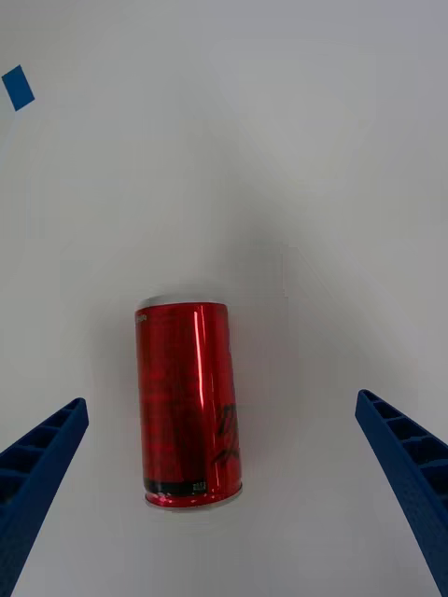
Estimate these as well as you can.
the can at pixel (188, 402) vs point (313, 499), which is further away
point (313, 499)
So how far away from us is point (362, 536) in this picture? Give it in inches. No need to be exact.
8 in
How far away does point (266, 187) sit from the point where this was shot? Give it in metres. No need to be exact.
0.24 m
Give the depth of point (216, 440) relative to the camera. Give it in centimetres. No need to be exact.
18 cm
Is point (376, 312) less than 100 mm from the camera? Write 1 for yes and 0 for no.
0
